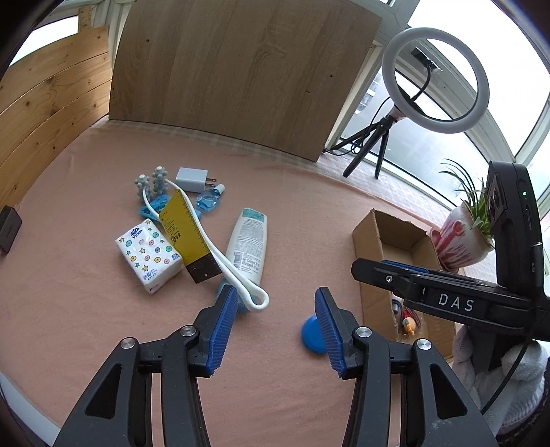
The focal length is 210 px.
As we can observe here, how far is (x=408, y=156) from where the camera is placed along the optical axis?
59.4 cm

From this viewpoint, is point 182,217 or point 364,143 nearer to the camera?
point 182,217

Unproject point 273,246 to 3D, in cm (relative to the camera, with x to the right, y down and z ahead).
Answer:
(-0.4, 1.6, 29.6)

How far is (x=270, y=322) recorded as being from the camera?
0.231 meters

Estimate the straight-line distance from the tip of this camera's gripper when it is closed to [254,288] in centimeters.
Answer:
8.0

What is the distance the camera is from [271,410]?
0.551ft

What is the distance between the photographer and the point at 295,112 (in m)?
0.395

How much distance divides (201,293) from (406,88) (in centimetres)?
57.2

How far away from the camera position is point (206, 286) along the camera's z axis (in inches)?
9.11

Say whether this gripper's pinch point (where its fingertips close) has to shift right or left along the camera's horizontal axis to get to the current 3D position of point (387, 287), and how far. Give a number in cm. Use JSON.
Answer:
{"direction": "right", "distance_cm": 7.9}

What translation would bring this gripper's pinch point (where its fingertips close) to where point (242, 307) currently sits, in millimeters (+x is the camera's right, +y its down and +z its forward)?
(-35, 42, 81)

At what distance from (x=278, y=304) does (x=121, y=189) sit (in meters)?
0.290

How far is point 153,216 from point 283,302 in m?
0.200

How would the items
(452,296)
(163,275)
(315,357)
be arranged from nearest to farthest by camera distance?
(452,296), (163,275), (315,357)

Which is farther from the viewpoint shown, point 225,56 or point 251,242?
point 225,56

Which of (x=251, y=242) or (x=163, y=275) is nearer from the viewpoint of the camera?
(x=163, y=275)

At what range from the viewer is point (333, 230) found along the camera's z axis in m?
0.357

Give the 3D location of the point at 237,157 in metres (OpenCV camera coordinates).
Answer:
(-0.076, -0.148, 0.386)

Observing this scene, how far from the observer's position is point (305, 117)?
1.321 ft

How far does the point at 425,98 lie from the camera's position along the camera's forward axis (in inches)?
13.03

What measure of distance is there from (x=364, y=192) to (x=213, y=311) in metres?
0.460

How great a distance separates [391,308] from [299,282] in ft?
0.411

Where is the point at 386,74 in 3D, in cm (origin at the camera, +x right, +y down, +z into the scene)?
(23.8, -34.5, 31.1)

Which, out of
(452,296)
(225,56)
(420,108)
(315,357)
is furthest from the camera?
(420,108)

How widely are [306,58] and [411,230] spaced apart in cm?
40.0

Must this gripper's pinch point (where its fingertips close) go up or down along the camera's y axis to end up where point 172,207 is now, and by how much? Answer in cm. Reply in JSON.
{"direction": "up", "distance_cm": 6.4}

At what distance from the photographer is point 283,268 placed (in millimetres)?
280
